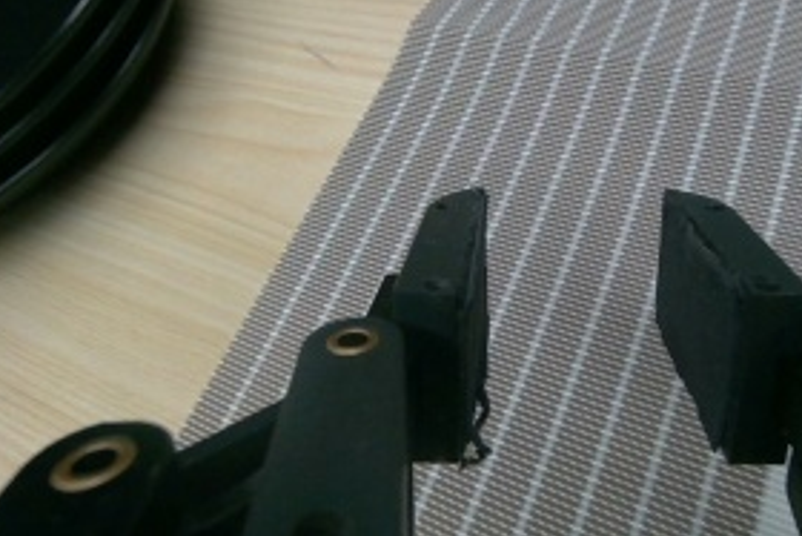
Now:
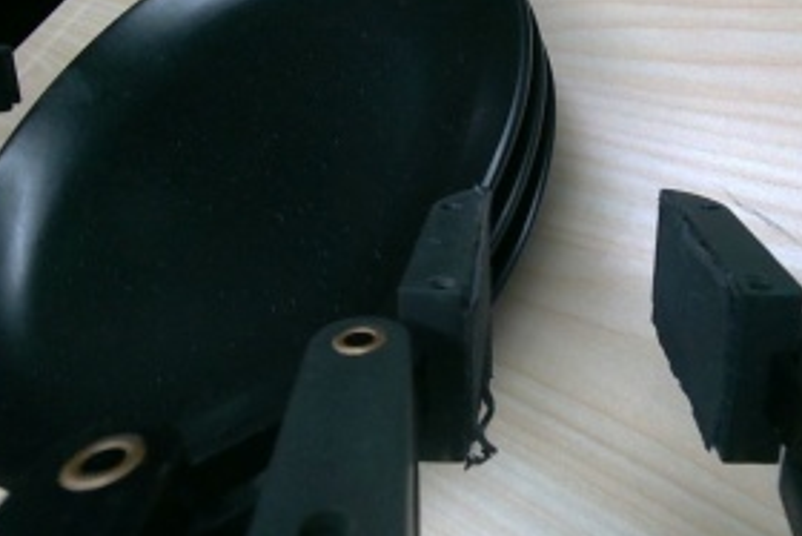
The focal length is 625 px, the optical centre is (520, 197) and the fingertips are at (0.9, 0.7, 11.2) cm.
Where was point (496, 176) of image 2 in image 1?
[78, 20]
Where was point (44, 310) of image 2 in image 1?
out of view
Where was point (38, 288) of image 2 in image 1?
out of view
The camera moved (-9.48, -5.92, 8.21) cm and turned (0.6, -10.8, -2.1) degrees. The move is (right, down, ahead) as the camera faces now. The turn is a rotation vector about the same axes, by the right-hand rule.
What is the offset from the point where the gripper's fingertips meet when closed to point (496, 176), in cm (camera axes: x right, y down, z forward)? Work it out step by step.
Same point in image 1: (78, 20)
Lens distortion: small
Without the rotation = (78, 20) rotated by (-0.6, 10.8, 2.1) degrees = (242, 32)
Shift in x = 242 - 496 = -254 px
Pixels from centre = 242 - 520 = -278 px
Depth = (focal length * move right - pixels from centre * move ahead) / shift = (625 * (-9.48) - (-278) * 8.21) / (-254) = (-5925 - (-2282.38)) / (-254) = -3642.62 / (-254) = 14.3 cm
Right of the camera = (x - centre x) * depth / focal length = (496 - 520) * 14.3 / 625 = -0.5 cm
Down from the camera = (y - centre y) * depth / focal length = (176 - 197) * 14.3 / 625 = -0.5 cm
From the fingertips = (right, down, depth) - fingertips = (-0.5, -0.5, 14.3) - (0.9, 0.7, 11.2) = (-1.4, -1.2, 3.1) cm
Between the fingers? no
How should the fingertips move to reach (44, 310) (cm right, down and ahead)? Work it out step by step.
Same point in image 1: out of view, so can't triangulate
Depth by eye ~ 21.6 cm
Right of the camera ~ -16.6 cm
Down from the camera ~ 4.0 cm
From the fingertips = (right, down, depth) - fingertips = (-16.6, 4.0, 21.6) - (0.9, 0.7, 11.2) = (-17.5, 3.3, 10.4) cm
Between the fingers? no
